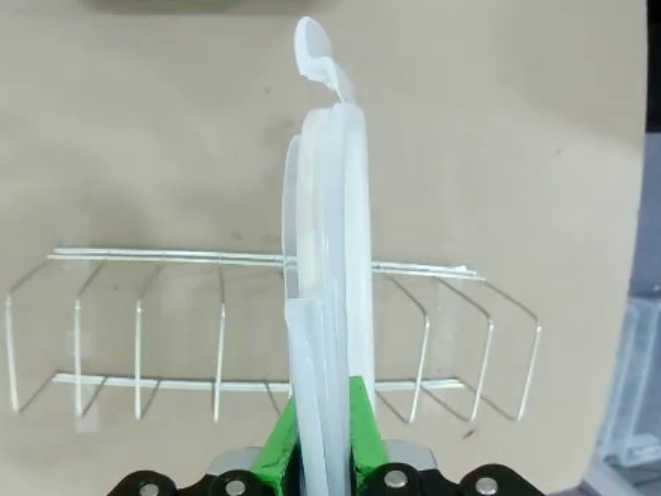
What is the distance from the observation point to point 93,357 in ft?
1.145

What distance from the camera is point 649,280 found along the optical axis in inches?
60.84

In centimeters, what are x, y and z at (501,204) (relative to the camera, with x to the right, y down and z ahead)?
(12.7, -3.4, 39.5)

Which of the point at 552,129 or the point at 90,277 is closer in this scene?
the point at 90,277

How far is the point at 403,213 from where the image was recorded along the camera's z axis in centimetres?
38.0

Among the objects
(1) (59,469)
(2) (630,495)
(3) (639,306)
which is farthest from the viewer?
(3) (639,306)

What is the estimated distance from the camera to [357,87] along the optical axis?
359 mm

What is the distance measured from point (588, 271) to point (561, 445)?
6.40 inches

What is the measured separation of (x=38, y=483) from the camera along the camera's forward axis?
0.353 metres

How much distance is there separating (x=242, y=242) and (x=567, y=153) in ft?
0.849

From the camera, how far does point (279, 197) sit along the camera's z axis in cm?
36.0

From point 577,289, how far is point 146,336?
340 millimetres

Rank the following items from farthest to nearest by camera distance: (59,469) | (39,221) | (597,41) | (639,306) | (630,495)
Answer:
(639,306) > (630,495) > (597,41) > (59,469) > (39,221)

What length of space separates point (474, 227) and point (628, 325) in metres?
1.265

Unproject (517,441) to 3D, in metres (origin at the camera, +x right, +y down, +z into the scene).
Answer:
(0.164, 0.165, 0.434)

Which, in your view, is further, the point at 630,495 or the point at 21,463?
the point at 630,495

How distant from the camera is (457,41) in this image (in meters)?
0.369

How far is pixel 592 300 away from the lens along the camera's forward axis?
1.404ft

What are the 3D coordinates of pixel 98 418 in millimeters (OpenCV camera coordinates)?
(-168, 121, 356)

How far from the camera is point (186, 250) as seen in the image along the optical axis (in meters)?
0.350

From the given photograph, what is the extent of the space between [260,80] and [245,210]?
0.285ft

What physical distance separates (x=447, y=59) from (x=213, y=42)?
0.531ft

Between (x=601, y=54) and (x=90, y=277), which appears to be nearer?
(x=90, y=277)
